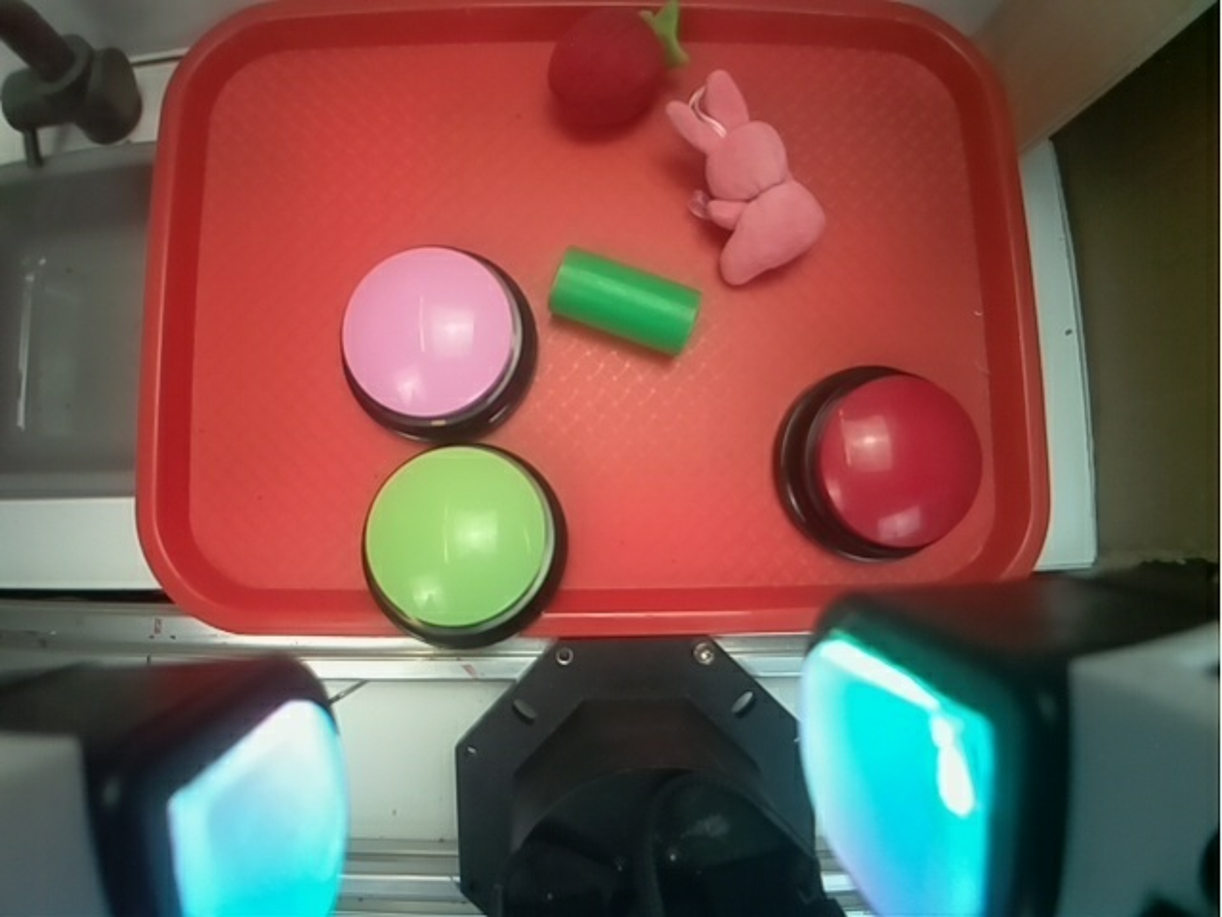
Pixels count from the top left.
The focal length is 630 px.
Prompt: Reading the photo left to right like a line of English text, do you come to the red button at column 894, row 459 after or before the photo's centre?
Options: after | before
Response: after

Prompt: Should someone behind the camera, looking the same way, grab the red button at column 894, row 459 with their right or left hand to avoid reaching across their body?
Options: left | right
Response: right

